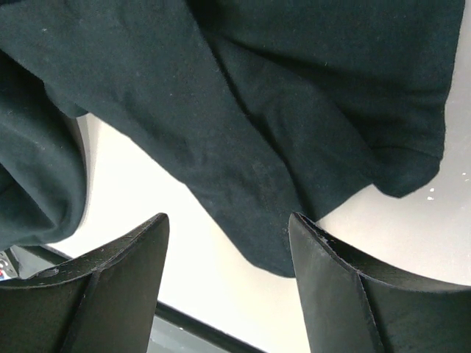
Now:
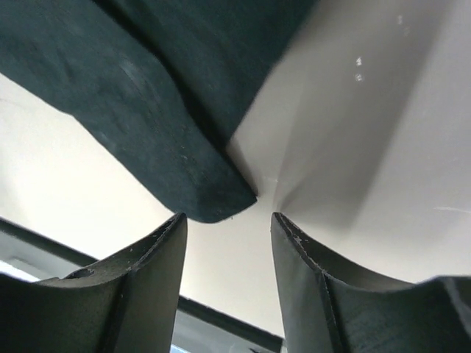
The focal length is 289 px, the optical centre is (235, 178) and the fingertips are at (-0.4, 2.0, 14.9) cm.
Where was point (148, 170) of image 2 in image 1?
[241, 232]
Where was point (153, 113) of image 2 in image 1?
[266, 197]
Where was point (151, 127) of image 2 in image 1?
[262, 206]
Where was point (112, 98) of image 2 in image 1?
[234, 181]
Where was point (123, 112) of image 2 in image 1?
[238, 191]
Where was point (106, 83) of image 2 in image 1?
[231, 170]
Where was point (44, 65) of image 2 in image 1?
[185, 152]
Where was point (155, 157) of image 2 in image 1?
[253, 224]
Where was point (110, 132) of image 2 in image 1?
[218, 201]
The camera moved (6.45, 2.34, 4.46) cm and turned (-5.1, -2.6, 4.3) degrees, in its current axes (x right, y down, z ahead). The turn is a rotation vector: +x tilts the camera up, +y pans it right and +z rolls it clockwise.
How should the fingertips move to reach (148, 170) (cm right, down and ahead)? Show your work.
Same point in image 1: (241, 232)
Lens distortion: small
Without the rotation = (241, 232) rotated by (5.1, 2.6, -4.3) degrees = (257, 205)
Shift in x = 257 - 148 = 109 px
Pixels from centre = 257 - 235 = 22 px
Depth = (focal length · move right - pixels from centre · move ahead) / shift = (289 · 6.45 - 22 · 4.46) / 109 = (1864.05 - 98.12) / 109 = 1765.93 / 109 = 16.2 cm
Right of the camera = (x - centre x) · depth / focal length = (148 - 235) · 16.2 / 289 = -4.9 cm
Down from the camera = (y - centre y) · depth / focal length = (170 - 178) · 16.2 / 289 = -0.4 cm
Offset = (right, down, depth) - fingertips = (-4.9, -0.4, 16.2) - (-0.4, 2.0, 14.9) = (-4.5, -2.4, 1.3) cm
Would closing now pinch that exact spot? no
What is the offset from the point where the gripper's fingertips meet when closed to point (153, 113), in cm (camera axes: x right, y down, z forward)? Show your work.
Same point in image 1: (266, 197)
Lens distortion: small
Without the rotation = (266, 197) rotated by (5.1, 2.6, -4.3) degrees = (280, 168)
Shift in x = 280 - 153 = 127 px
Pixels from centre = 280 - 235 = 45 px
Depth = (focal length · move right - pixels from centre · move ahead) / shift = (289 · 6.45 - 45 · 4.46) / 127 = (1864.05 - 200.7) / 127 = 1663.35 / 127 = 13.1 cm
Right of the camera = (x - centre x) · depth / focal length = (153 - 235) · 13.1 / 289 = -3.7 cm
Down from the camera = (y - centre y) · depth / focal length = (113 - 178) · 13.1 / 289 = -2.9 cm
Offset = (right, down, depth) - fingertips = (-3.7, -2.9, 13.1) - (-0.4, 2.0, 14.9) = (-3.3, -4.9, -1.8) cm
Would closing now pinch that exact spot? no
